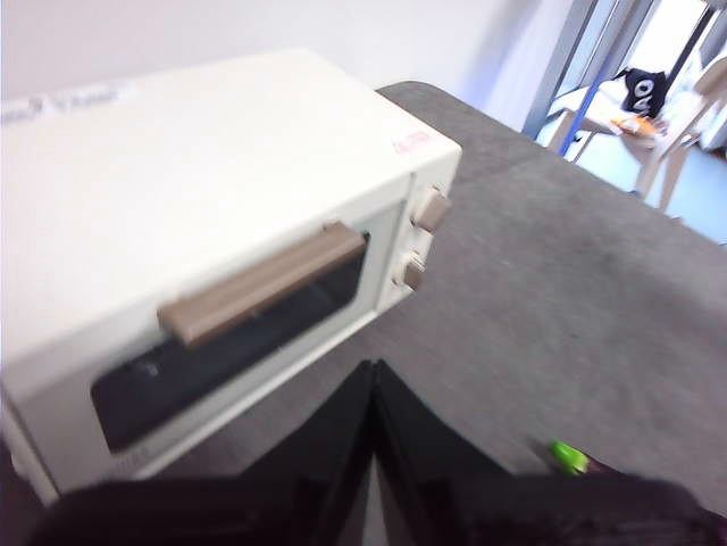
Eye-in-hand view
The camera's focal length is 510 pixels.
<question>what depth is the spot at (231, 106) at
Round it. Reply in plain English.</question>
<answer>The distance from the camera to the spot at (231, 106) is 41 centimetres.</answer>
<question>How far apart are the spot at (348, 329) and the spot at (316, 472) in real space, point to point? Round it. Reply in plain English.</question>
<answer>The segment joining the spot at (348, 329) and the spot at (316, 472) has a length of 41 centimetres.</answer>
<question>Which lies at a shorter distance from the camera: the spot at (267, 322) or the spot at (337, 332)? Reply in plain English.</question>
<answer>Comparing the spot at (267, 322) with the spot at (337, 332), the nearer to the camera is the spot at (267, 322).</answer>
<question>Next: depth of the spot at (482, 27) minus depth of the spot at (316, 472). Round it. Reply in plain English.</question>
<answer>How much farther the spot at (482, 27) is than the spot at (316, 472) from the camera: 102 centimetres.</answer>
<question>Which is nearer in depth, the spot at (348, 329) or the spot at (667, 246)? Reply in plain English.</question>
<answer>Of the spot at (348, 329) and the spot at (667, 246), nearest the camera position is the spot at (348, 329).</answer>
